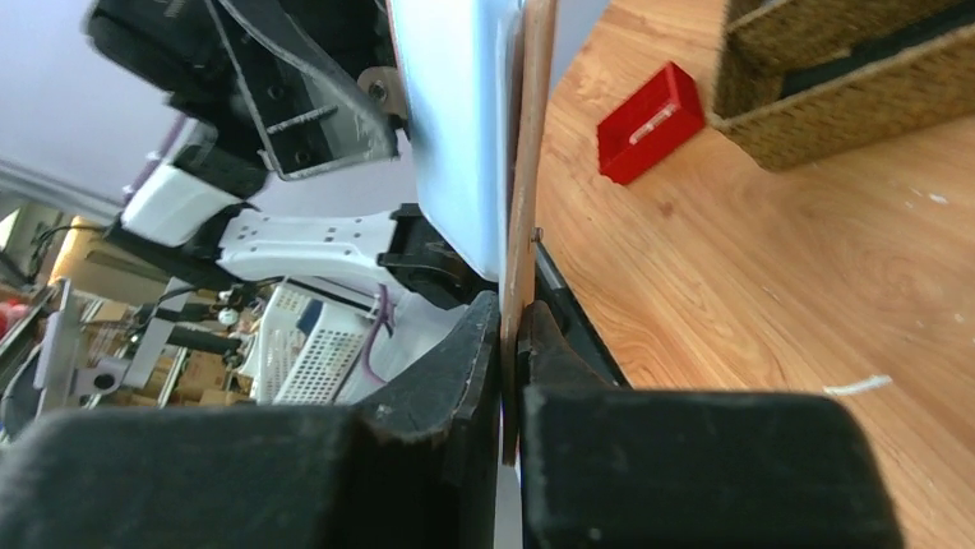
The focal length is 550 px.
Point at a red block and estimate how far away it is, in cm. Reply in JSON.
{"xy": [629, 124], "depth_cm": 51.5}
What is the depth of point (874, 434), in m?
0.263
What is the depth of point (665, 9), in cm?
58.4
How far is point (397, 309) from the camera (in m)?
0.878
